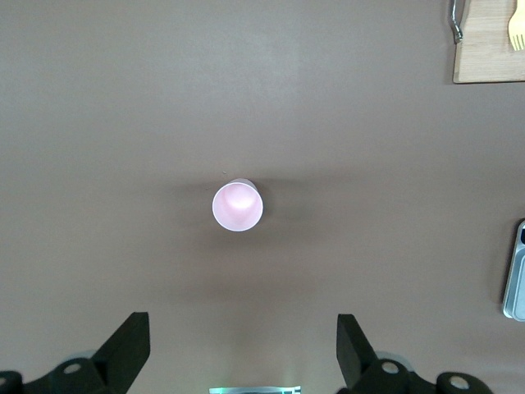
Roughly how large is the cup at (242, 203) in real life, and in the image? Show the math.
Real span ≈ 8.7 cm
Edge pixels: (214, 218), (260, 195)
Span in pixels = sqrt((260 - 214)^2 + (218 - 195)^2) = 51 px
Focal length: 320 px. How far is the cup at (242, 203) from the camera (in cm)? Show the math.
Distance from the camera = focal length * real span / span in pixels = 320 * 8.7 / 51 = 54.6 cm
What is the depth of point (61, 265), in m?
0.588
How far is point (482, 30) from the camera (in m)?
0.483
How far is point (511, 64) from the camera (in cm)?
49.7
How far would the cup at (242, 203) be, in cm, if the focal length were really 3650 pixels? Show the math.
Distance from the camera = focal length * real span / span in pixels = 3650 * 8.7 / 51 = 622.6 cm
